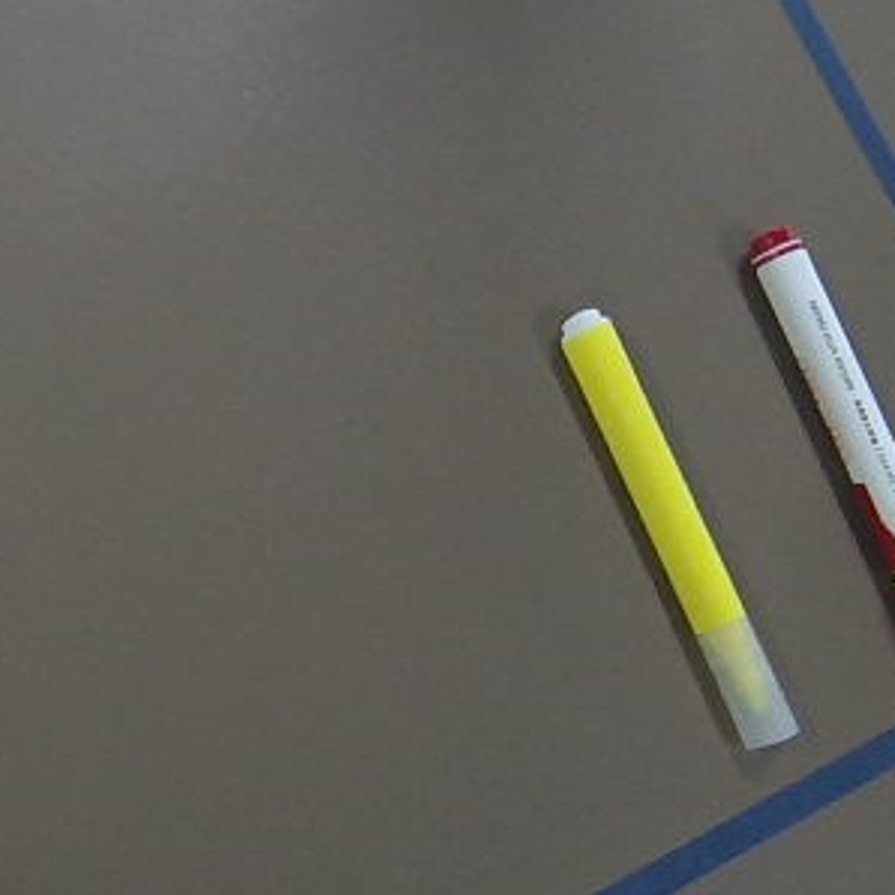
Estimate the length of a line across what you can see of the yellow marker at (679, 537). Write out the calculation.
Physical size ~ 13.4 cm
Endpoints: (577, 314), (774, 742)
Size in the image = sqrt((774 - 577)**2 + (742 - 314)**2) = 471 px
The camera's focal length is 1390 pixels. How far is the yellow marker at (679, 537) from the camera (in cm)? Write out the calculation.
Distance from the camera = focal length * physical size / size in the image = 1390 * 13.4 / 471 = 39.5 cm
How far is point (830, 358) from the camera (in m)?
0.419
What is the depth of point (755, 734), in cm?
39.4
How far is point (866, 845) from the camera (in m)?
0.401
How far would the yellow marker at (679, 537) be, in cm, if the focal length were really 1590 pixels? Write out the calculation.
Distance from the camera = focal length * physical size / size in the image = 1590 * 13.4 / 471 = 45.2 cm
